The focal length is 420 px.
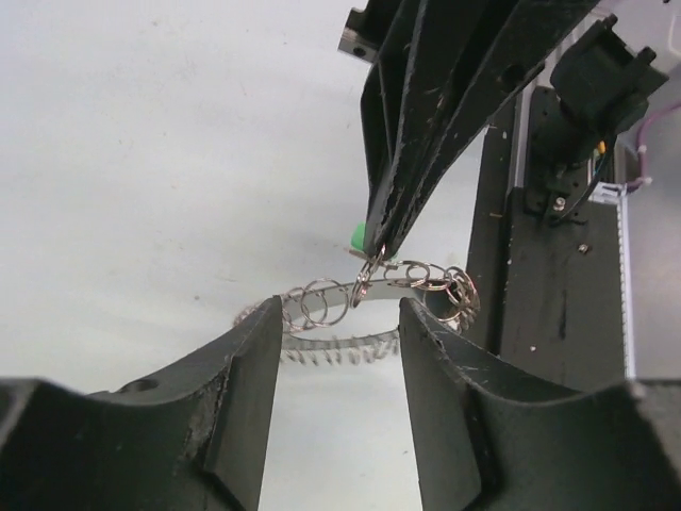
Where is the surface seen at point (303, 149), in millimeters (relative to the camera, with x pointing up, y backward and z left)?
(127, -483, 47)

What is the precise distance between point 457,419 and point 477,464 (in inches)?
0.45

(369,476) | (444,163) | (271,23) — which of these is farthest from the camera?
(271,23)

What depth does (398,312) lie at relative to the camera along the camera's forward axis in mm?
402

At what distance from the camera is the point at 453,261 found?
0.431 meters

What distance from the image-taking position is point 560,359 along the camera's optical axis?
387 millimetres

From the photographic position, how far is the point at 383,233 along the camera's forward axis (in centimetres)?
16.3

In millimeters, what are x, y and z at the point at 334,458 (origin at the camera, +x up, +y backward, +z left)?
(-165, -342, 8)

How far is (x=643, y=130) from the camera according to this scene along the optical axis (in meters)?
0.514

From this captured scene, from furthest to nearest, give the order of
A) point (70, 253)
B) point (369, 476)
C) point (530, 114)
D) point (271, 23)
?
point (271, 23) > point (530, 114) > point (70, 253) > point (369, 476)

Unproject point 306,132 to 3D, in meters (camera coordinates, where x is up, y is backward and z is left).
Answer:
(0.150, -0.494, 0.044)

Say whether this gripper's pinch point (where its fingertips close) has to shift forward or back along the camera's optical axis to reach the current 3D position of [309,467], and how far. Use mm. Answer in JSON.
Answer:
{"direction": "forward", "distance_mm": 189}

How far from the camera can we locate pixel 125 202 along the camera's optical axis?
44.0cm

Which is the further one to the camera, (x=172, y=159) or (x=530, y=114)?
(x=530, y=114)

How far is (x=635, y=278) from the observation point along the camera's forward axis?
429 mm

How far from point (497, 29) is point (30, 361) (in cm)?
43.4

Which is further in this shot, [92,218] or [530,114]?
[530,114]

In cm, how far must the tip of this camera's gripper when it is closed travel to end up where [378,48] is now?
11.5

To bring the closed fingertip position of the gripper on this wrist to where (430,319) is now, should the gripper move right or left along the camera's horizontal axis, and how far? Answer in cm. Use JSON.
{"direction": "right", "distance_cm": 2.7}

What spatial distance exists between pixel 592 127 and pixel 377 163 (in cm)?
33.6

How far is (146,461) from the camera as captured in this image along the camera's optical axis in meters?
0.055

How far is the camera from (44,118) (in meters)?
0.484

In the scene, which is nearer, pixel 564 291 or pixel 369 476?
pixel 369 476

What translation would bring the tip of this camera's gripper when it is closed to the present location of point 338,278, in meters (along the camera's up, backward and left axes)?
(-0.002, -0.265, 0.003)

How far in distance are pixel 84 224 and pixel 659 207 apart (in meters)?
0.632

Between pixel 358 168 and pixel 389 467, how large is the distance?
1.008 feet
